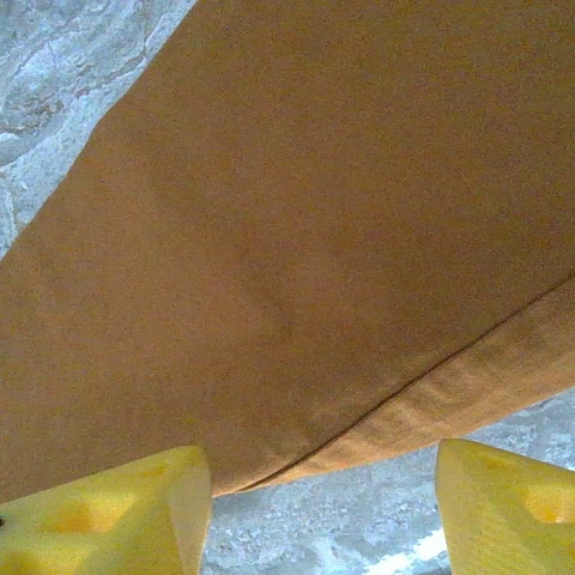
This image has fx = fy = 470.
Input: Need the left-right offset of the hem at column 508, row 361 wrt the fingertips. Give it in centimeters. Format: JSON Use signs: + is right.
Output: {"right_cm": 5.5}
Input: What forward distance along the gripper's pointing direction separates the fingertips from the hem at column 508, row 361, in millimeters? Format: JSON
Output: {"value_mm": 46}
